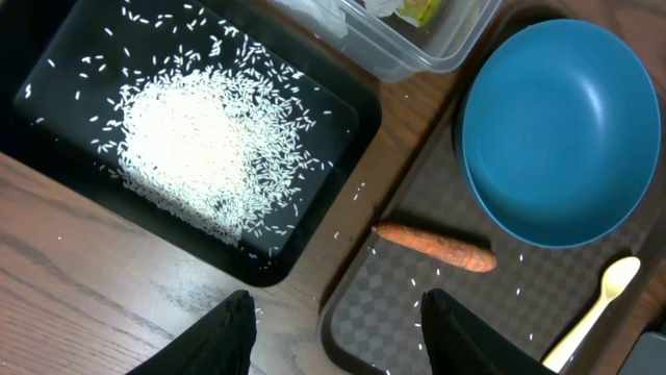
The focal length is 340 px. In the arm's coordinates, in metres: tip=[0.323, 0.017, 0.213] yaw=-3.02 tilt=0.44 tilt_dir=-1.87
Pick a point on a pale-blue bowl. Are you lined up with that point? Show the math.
Pale-blue bowl: at (558, 141)
Where the gripper would land: (289, 211)
Gap right in the image: about 0.277 m
Gap up in the image: about 0.071 m
Image right, in the arm's axes = (cos(yaw), sin(yaw)) = (cos(-3.02), sin(-3.02)) = (-0.993, -0.121)
Image up, in the arm's axes = (-sin(yaw), cos(yaw)) = (0.121, -0.993)
Move = gap right * image right + gap up * image up = 0.277 * (-0.993, -0.121) + 0.071 * (0.121, -0.993) = (-0.266, -0.104) m
Target = tip + move = (0.323, 0.017) + (-0.266, -0.104) = (0.057, -0.087) m
Distance to move = sqrt((-0.266)^2 + (-0.104)^2) = 0.286 m
Lined up (within 0.02 m)? 0.286 >= 0.02, so no
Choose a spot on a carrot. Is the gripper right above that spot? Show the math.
Carrot: at (454, 251)
Where the gripper would land: (289, 211)
Gap right in the image: about 0.150 m
Gap up in the image: about -0.035 m
Image right, in the arm's axes = (cos(yaw), sin(yaw)) = (cos(-3.02), sin(-3.02)) = (-0.993, -0.121)
Image up, in the arm's axes = (-sin(yaw), cos(yaw)) = (0.121, -0.993)
Move = gap right * image right + gap up * image up = 0.150 * (-0.993, -0.121) + (-0.035) * (0.121, -0.993) = (-0.153, 0.017) m
Target = tip + move = (0.323, 0.017) + (-0.153, 0.017) = (0.170, 0.034) m
Distance to move = sqrt((-0.153)^2 + 0.017^2) = 0.154 m
Lined up (within 0.02 m)? 0.154 >= 0.02, so no
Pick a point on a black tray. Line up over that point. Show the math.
Black tray: at (49, 29)
Where the gripper would land: (289, 211)
Gap right in the image: about -0.188 m
Gap up in the image: about 0.148 m
Image right, in the arm's axes = (cos(yaw), sin(yaw)) = (cos(-3.02), sin(-3.02)) = (-0.993, -0.121)
Image up, in the arm's axes = (-sin(yaw), cos(yaw)) = (0.121, -0.993)
Move = gap right * image right + gap up * image up = -0.188 * (-0.993, -0.121) + 0.148 * (0.121, -0.993) = (0.205, -0.124) m
Target = tip + move = (0.323, 0.017) + (0.205, -0.124) = (0.528, -0.107) m
Distance to move = sqrt(0.205^2 + (-0.124)^2) = 0.240 m
Lined up to begin with (within 0.02 m)? 0.240 >= 0.02, so no
